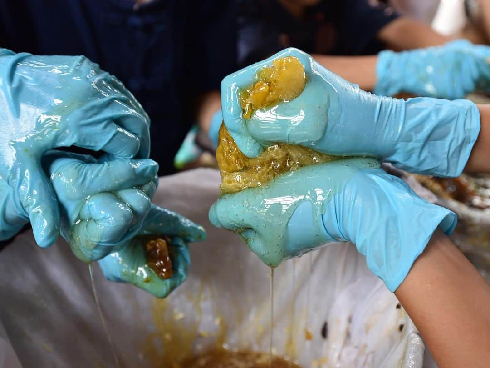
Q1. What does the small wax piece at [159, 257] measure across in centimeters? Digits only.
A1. 2.0

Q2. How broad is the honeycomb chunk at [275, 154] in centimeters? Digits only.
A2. 8.8

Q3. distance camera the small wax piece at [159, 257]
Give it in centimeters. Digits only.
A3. 55.7

